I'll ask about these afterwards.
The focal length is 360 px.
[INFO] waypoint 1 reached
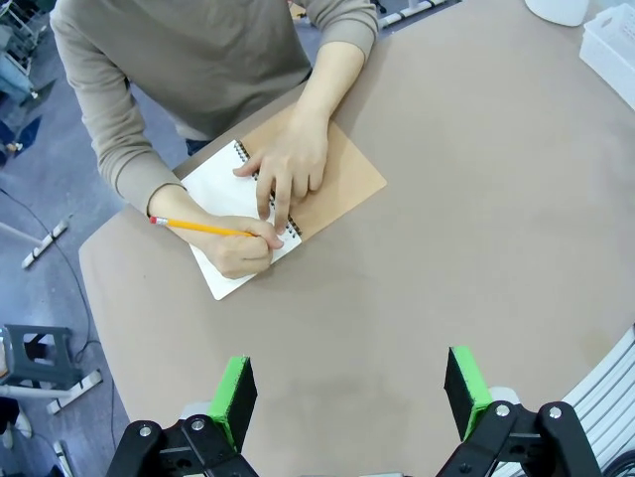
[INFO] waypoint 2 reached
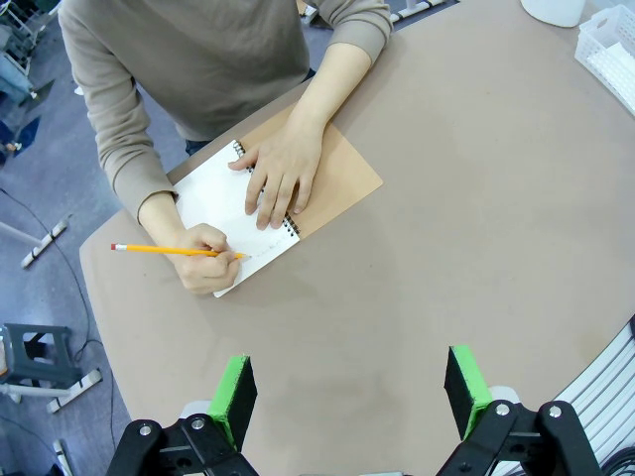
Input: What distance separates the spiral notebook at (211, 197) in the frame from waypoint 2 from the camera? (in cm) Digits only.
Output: 52.4
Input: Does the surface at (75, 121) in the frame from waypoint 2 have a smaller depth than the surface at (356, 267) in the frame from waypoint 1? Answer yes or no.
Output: no
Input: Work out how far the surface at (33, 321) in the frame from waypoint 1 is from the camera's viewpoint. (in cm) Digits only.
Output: 164.8
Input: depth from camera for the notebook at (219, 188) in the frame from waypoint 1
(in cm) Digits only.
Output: 51.8
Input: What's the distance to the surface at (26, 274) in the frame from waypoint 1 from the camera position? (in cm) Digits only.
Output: 176.9
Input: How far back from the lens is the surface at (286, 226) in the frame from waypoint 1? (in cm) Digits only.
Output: 46.8
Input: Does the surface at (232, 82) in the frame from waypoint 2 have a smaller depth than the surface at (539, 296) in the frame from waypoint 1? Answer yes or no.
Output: no
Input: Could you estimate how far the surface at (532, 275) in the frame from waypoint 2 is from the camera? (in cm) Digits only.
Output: 39.1
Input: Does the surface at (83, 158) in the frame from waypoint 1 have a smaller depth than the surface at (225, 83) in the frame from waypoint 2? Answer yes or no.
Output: no
